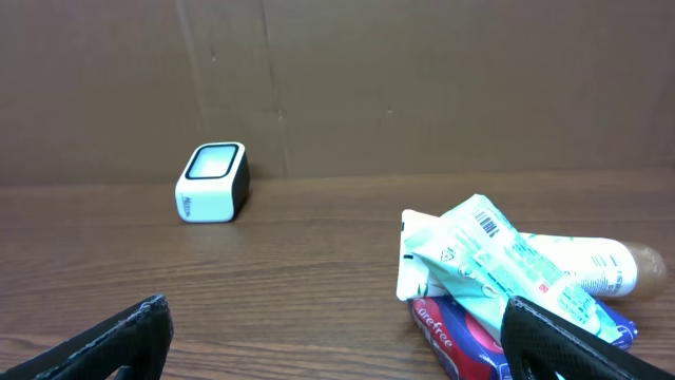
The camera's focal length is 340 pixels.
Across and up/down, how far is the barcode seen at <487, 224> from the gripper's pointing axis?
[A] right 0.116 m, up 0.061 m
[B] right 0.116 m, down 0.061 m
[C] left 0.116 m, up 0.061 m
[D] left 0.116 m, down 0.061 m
[B] right 0.116 m, down 0.061 m
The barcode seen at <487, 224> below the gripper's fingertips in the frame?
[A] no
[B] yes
[A] no
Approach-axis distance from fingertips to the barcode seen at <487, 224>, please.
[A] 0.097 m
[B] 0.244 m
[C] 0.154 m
[C] 0.154 m
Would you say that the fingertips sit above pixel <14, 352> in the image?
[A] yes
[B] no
[A] yes
